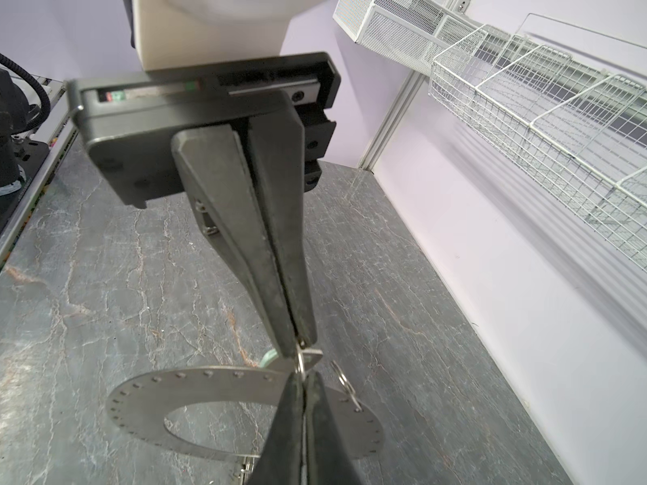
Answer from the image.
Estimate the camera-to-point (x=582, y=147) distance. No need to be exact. I'd estimate 45 centimetres.
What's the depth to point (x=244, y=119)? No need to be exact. 9 centimetres or so.
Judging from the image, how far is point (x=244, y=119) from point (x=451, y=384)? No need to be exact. It's about 48 centimetres.
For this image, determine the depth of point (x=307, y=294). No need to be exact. It's roughly 10 centimetres from the lens.
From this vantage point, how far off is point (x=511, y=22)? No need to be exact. Point (x=511, y=22) sits about 55 centimetres away.
